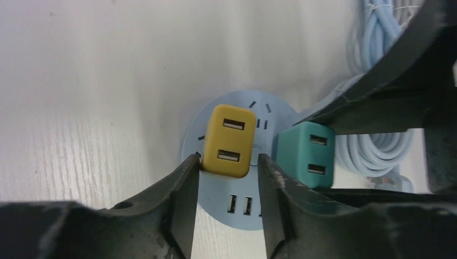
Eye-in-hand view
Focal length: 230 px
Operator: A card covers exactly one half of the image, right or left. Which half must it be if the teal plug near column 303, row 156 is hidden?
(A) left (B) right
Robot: B
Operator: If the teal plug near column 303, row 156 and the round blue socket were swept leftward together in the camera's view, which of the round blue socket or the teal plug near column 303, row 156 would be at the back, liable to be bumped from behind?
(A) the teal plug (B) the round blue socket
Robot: A
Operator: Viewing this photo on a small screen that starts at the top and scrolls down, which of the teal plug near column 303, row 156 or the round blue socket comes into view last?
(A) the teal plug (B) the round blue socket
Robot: B
